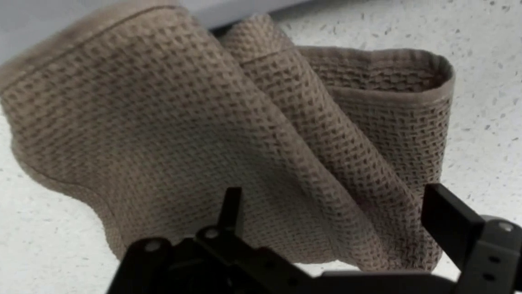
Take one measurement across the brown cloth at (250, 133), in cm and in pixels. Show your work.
Real size ≈ 19.7 cm
Endpoints: (8, 121), (444, 144)
Size in the image = √((444 - 8)² + (144 - 121)²) = 437 px
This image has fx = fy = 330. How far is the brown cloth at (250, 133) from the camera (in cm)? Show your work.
Depth = focal length · real size / size in the image = 330 · 19.7 / 437 = 14.9 cm
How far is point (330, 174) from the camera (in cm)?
15.5
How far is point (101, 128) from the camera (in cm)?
15.0
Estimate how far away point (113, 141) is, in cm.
15.6
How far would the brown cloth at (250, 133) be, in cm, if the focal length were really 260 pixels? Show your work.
Depth = focal length · real size / size in the image = 260 · 19.7 / 437 = 11.7 cm
